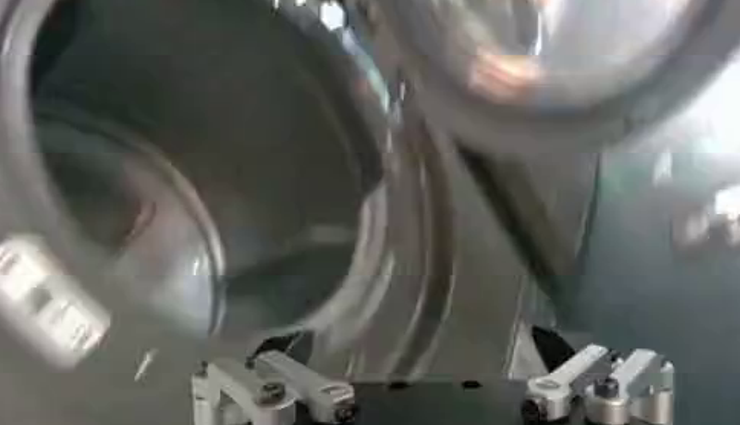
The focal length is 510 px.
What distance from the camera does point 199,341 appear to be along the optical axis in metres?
0.38

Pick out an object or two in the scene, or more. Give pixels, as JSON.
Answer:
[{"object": "open door", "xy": [587, 72]}]

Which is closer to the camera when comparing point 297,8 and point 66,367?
point 66,367

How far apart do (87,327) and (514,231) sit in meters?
0.62

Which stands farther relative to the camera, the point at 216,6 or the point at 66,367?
the point at 216,6

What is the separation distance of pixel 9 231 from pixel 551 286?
709 millimetres

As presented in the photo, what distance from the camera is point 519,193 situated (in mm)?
812

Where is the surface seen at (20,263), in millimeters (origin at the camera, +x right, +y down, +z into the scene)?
(-215, 32, 325)

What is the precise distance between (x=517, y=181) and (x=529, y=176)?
2.1 cm

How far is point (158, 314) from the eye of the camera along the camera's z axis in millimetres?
366

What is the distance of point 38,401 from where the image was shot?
0.30 metres

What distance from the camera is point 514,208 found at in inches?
31.68

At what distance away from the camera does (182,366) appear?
0.36 metres

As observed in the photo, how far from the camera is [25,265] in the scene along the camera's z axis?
326 millimetres

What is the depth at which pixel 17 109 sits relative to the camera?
1.168 feet

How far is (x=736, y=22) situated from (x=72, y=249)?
70.7cm

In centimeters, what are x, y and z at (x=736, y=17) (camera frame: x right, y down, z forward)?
(42.8, -22.8, 56.1)
